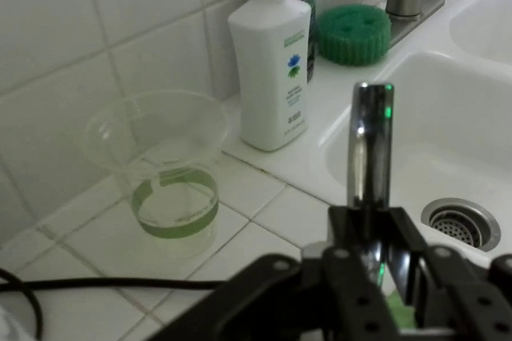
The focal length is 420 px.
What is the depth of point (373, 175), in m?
0.164
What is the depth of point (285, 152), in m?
0.438
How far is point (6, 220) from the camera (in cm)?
34.0
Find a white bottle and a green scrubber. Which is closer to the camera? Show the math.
White bottle: pixel (268, 24), depth ≈ 34.8 cm
Green scrubber: pixel (353, 24), depth ≈ 56.8 cm
Compare the depths: 34.8 < 56.8
Answer: white bottle
